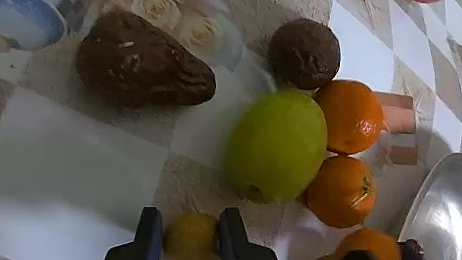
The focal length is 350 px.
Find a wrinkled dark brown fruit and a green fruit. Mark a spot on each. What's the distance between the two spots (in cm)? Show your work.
Wrinkled dark brown fruit: pixel (134, 66), depth ≈ 11.3 cm
Green fruit: pixel (275, 148), depth ≈ 12.4 cm
Offset across the image ≈ 5.7 cm
Depth offset = 12.4 - 11.3 = 1.1 cm
Total distance = √(offset across the image² + depth offset²) = √(5.7² + 1.1²) = 5.8 cm
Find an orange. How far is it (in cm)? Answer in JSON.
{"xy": [354, 114], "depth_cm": 14.9}
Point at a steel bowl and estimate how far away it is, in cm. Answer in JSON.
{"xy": [451, 219], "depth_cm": 23.8}
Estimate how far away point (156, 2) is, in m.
0.150
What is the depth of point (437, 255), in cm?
22.7
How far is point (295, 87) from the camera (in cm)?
15.8
